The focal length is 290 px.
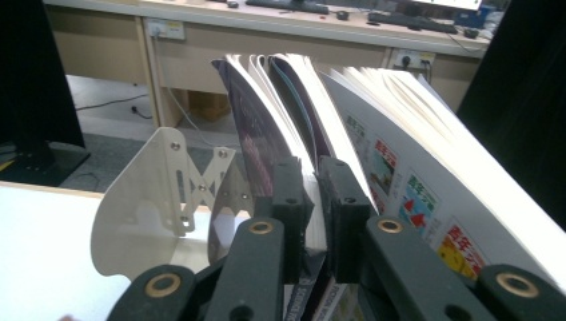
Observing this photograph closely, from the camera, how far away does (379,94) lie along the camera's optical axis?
0.179 meters

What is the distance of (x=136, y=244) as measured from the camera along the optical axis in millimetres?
268

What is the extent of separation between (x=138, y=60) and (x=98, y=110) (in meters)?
0.694

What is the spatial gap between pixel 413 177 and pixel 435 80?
4.939 feet

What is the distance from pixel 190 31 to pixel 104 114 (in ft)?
3.120

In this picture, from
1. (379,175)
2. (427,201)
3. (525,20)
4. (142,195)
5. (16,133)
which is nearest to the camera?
(427,201)

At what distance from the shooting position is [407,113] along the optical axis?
0.160 m

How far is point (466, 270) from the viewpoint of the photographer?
11.2 cm

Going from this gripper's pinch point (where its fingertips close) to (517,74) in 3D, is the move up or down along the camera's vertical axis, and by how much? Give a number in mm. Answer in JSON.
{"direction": "up", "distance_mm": 327}

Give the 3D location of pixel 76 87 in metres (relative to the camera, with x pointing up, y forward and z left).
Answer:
(0.547, 2.143, 1.536)

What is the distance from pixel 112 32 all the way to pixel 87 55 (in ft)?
0.697

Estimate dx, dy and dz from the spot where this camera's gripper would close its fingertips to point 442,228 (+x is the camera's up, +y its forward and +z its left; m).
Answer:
(-0.022, 0.013, -0.060)

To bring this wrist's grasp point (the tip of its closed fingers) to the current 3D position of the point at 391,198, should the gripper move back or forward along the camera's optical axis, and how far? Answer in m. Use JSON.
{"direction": "forward", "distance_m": 0.053}

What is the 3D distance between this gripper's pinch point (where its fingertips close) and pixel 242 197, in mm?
235

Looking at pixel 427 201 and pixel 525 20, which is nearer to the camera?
pixel 427 201

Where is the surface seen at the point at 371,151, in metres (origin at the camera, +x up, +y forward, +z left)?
(0.006, 0.177, -0.054)

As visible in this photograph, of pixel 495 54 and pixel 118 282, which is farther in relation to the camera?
pixel 495 54

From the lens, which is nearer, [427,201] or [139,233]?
[427,201]

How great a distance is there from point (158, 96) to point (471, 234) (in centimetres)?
169.3

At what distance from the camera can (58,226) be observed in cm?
38.9

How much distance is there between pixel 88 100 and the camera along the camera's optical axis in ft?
6.588

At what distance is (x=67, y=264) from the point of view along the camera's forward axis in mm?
347

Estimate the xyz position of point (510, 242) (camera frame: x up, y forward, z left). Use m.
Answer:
(-0.026, 0.093, -0.073)

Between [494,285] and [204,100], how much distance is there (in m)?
1.966

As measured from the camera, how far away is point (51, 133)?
137.2 centimetres

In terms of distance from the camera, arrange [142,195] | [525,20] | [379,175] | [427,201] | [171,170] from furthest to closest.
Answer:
1. [525,20]
2. [171,170]
3. [142,195]
4. [379,175]
5. [427,201]

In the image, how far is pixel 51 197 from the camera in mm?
432
